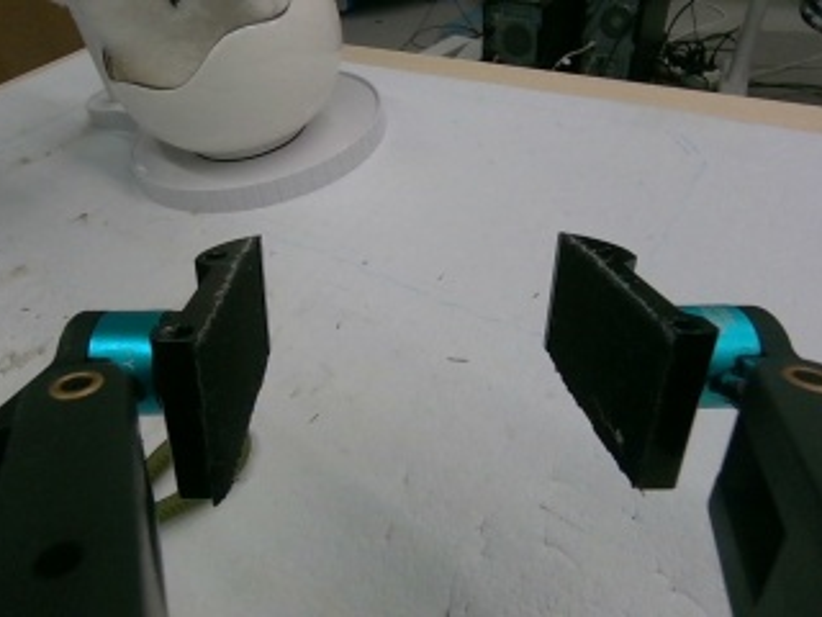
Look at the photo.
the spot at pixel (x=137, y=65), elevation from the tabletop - 6.7 centimetres
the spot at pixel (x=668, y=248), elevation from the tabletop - 0.0 centimetres
